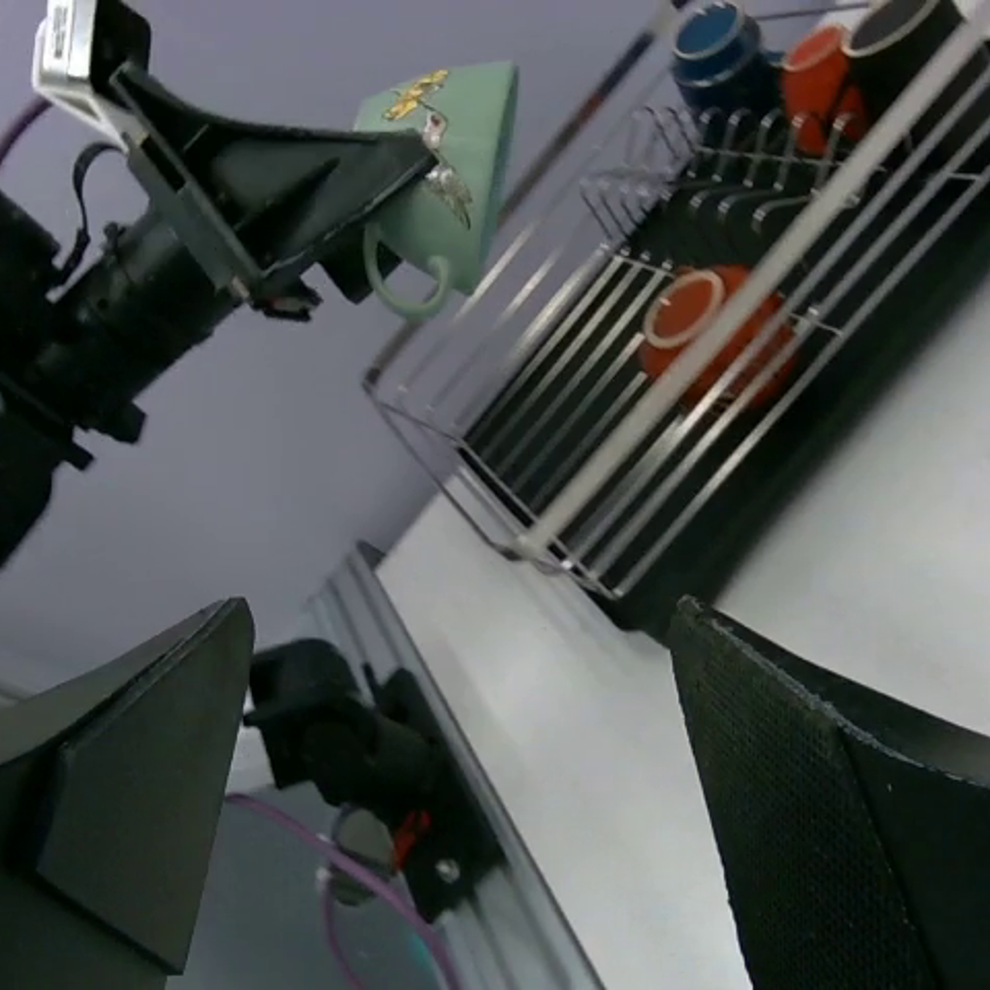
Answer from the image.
- Which direction should the gripper move sideways to line up with the small handle located at (372, 269)?
= left
- Given the fingertips' 15 centimetres straight-line range, does the teal mug located at (436, 225) lie in range?
= no
